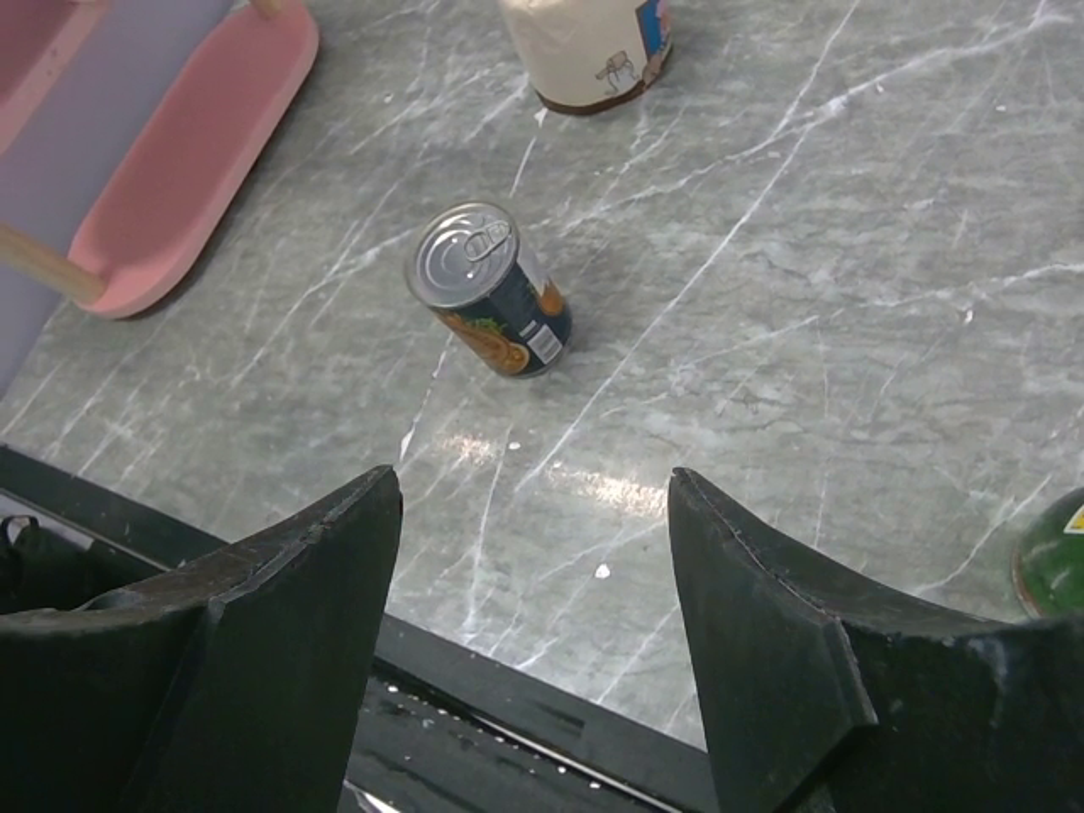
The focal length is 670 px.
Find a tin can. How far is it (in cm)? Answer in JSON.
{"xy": [471, 271], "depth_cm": 38.8}
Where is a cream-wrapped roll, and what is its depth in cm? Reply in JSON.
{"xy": [593, 55], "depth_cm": 49.1}
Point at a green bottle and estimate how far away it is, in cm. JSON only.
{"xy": [1047, 559], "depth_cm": 28.1}
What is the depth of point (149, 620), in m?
0.064
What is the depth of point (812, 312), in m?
0.422
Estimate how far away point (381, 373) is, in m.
0.524
